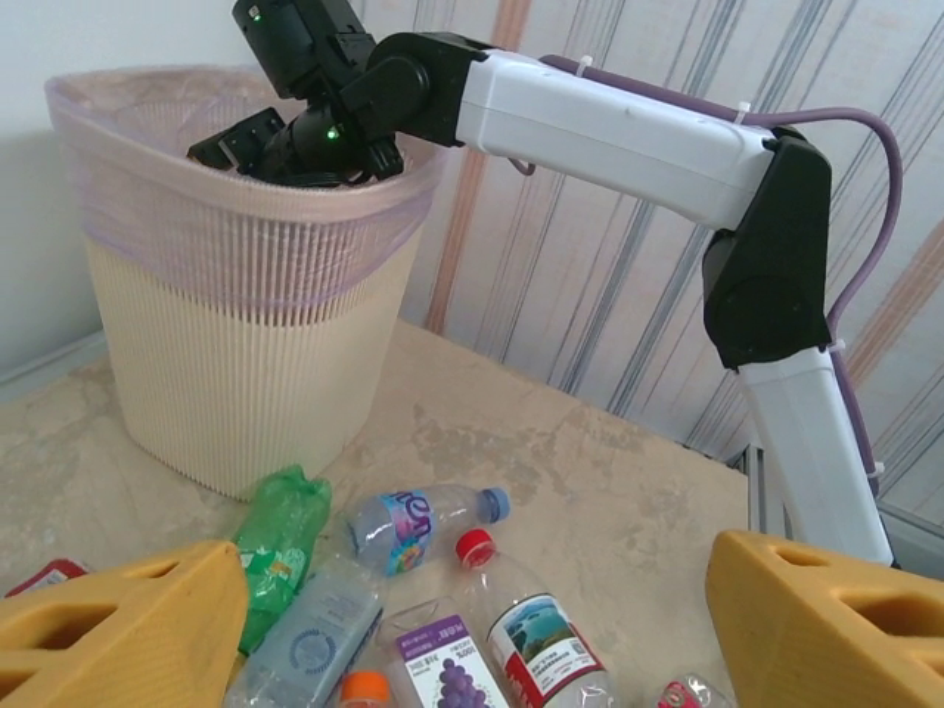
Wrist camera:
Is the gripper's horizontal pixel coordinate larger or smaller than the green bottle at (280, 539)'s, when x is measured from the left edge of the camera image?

larger

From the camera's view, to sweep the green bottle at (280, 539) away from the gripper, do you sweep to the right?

no

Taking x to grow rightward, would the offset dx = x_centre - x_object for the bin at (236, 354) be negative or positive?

positive

